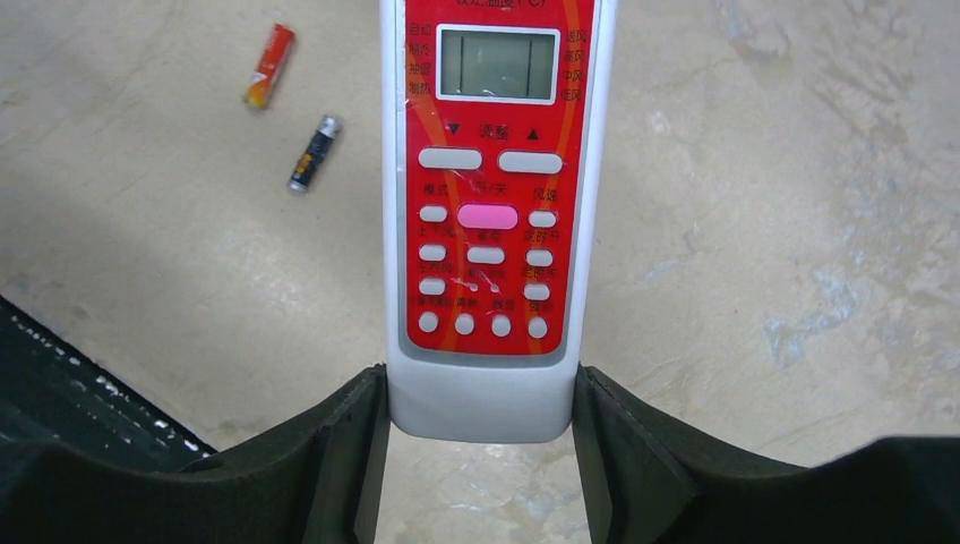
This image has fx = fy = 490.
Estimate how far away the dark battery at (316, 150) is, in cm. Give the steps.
Real span ≈ 4.4 cm
Edges: (294, 191), (334, 117)
Apparent span = √((334 - 294)² + (191 - 117)²) = 84 px
Depth = focal length · real span / apparent span = 490 · 4.4 / 84 = 25.7 cm
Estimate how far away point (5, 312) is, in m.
0.27
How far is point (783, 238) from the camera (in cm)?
26.3
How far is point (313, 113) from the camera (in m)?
0.26
